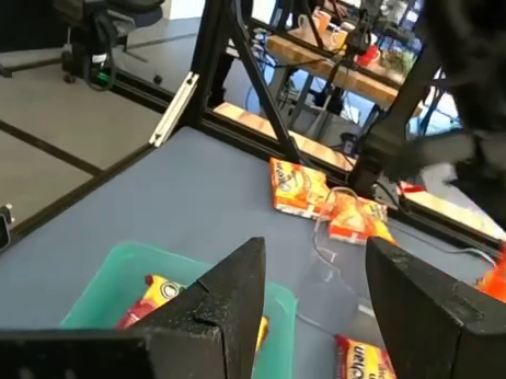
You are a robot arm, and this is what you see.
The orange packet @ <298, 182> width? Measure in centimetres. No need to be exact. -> about 9cm
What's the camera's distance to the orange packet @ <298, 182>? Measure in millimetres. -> about 613mm
